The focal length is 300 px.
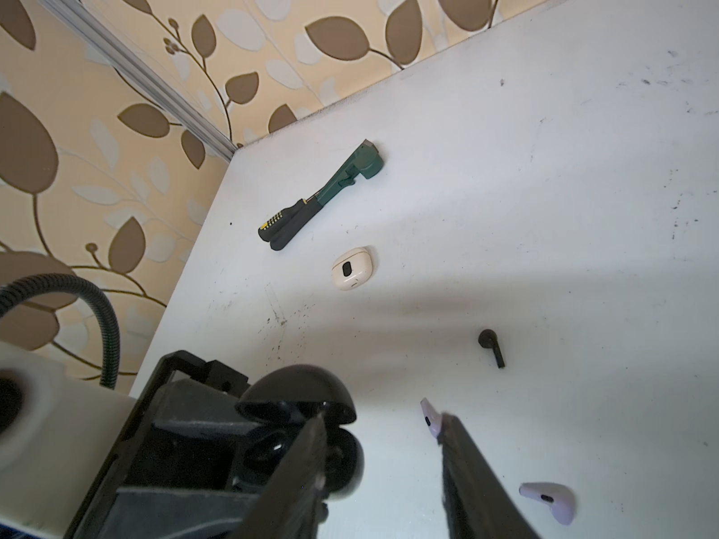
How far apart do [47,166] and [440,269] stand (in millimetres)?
692

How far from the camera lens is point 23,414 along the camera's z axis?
10.9 centimetres

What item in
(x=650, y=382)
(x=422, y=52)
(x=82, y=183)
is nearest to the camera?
(x=650, y=382)

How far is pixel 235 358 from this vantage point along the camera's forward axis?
451mm

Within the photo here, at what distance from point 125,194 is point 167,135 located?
0.17 m

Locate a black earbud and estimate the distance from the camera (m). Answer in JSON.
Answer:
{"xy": [490, 342], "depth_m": 0.257}

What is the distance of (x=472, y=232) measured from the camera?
323 mm

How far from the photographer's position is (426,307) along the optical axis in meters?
0.32

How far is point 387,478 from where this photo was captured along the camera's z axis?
0.27m

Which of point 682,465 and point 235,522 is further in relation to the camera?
point 682,465

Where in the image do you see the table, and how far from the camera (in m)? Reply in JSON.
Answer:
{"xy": [594, 210], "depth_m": 0.263}

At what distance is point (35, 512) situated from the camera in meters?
0.12

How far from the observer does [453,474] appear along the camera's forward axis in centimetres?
7.7

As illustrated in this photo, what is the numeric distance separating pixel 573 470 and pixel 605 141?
28.1cm

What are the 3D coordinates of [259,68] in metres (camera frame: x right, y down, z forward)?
(-0.204, -0.388, 0.631)

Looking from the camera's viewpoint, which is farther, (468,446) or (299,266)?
(299,266)

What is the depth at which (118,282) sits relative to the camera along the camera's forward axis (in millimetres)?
633

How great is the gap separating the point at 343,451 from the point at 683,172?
33.7cm

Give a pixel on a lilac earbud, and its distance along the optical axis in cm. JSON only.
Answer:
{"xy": [429, 417], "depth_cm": 26.0}

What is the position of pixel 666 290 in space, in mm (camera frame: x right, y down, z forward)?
(232, 15, 212)
